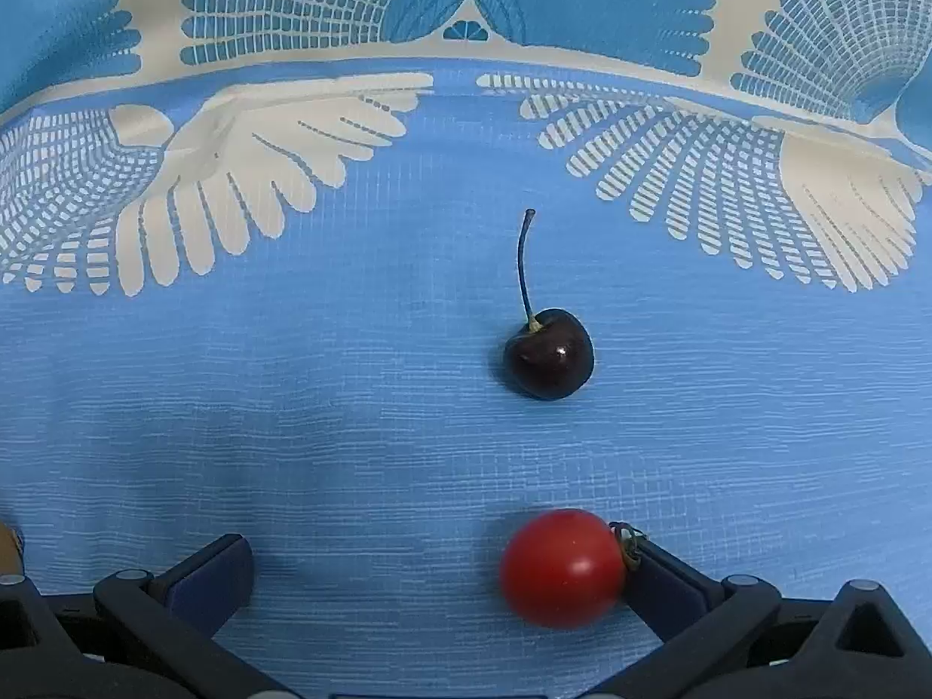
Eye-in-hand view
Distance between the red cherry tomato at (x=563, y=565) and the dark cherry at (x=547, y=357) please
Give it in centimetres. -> I'd say 6.1 centimetres.
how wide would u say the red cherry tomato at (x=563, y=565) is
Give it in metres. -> Maybe 0.031 metres.
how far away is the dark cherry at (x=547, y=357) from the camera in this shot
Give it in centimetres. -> Roughly 15.9 centimetres.
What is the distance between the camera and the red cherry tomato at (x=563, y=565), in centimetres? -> 12.7 centimetres.
